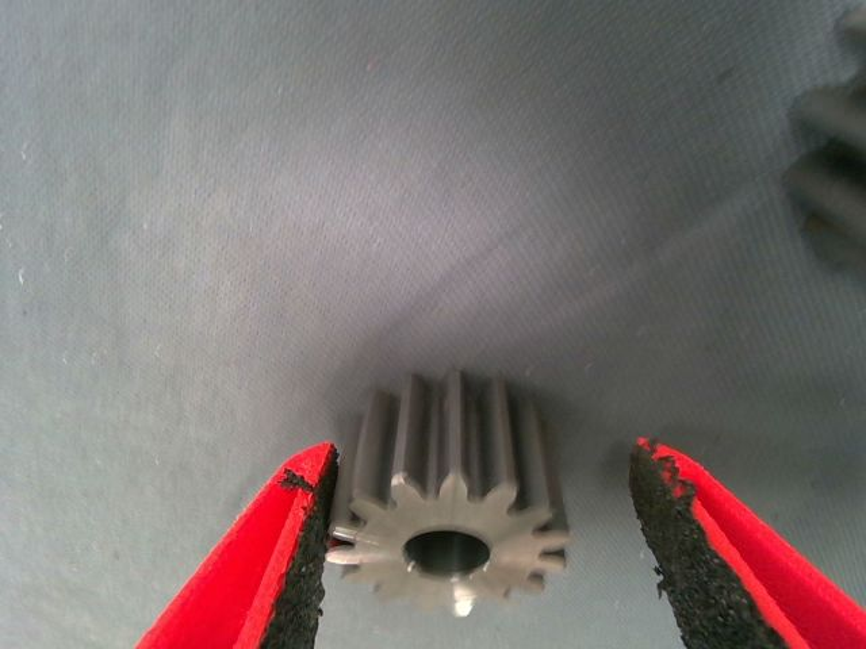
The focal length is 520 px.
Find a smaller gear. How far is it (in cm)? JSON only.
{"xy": [455, 521], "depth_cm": 7.8}
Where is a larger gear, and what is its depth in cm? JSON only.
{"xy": [836, 171], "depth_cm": 7.2}
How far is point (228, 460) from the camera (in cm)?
11.1
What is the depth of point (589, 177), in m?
0.077
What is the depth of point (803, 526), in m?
0.118
